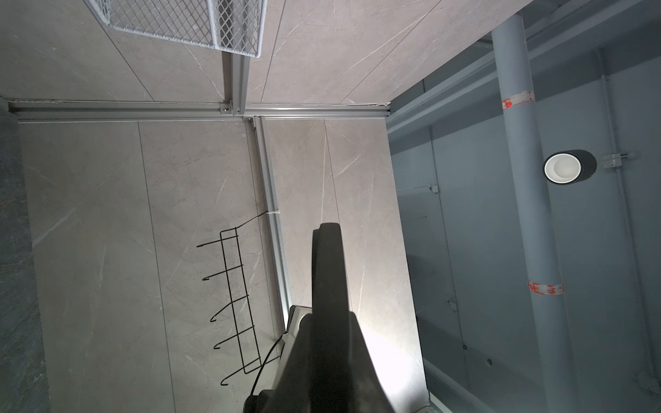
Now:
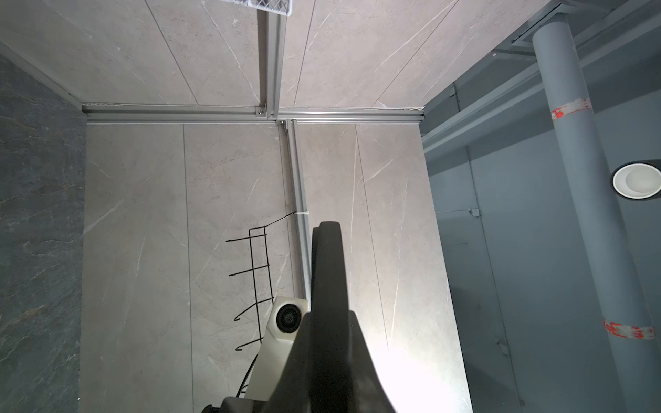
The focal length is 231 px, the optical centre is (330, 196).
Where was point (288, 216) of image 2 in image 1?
[260, 216]
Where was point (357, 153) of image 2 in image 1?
[326, 149]
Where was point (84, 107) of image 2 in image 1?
[11, 105]
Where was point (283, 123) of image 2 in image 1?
[250, 120]
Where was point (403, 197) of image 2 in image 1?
[369, 190]
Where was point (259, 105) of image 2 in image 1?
[224, 102]
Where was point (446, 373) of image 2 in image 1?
[403, 341]
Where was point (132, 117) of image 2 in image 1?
[75, 116]
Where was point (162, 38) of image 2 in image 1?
[109, 40]
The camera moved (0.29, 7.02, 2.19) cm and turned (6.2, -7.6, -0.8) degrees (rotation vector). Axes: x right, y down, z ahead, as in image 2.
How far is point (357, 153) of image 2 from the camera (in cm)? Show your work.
Same point in image 1: (326, 149)
Lens distortion: small
Corrected for the turn = (326, 149) rotated by (-6.2, 7.6, 0.8) degrees = (357, 175)
Disparity in y = 175 − 153 = 22 px
Pixels from centre = 175 − 196 = -21 px
Depth = (focal length × move down − pixels from centre × move ahead) / disparity = (231 × 7.02 − (-21) × 2.19) / 22 = (1621.62 − (-45.99)) / 22 = 1667.61 / 22 = 75.8 cm
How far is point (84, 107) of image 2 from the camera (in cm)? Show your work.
Same point in image 1: (11, 105)
Lens distortion: small, but non-square pixels can throw off triangulation
Depth ≈ 53.8 cm
